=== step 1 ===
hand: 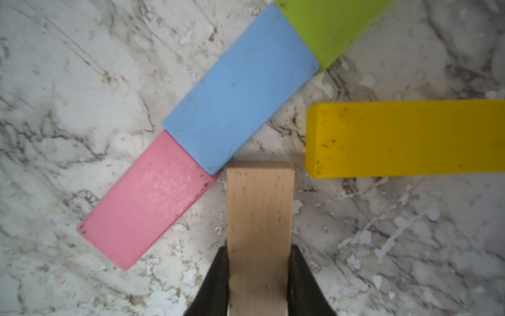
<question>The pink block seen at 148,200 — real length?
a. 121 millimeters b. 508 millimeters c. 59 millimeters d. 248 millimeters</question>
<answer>c</answer>
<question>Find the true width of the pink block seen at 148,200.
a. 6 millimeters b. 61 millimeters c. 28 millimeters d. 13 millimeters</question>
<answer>c</answer>
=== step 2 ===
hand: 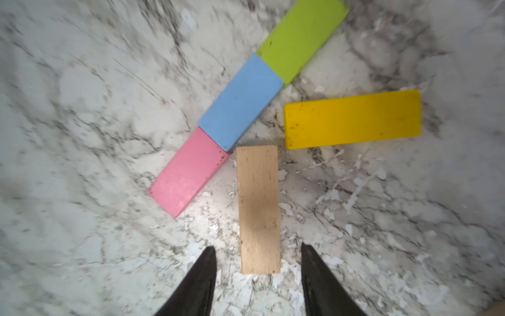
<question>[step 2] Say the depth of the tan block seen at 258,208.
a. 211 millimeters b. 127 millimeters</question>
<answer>b</answer>
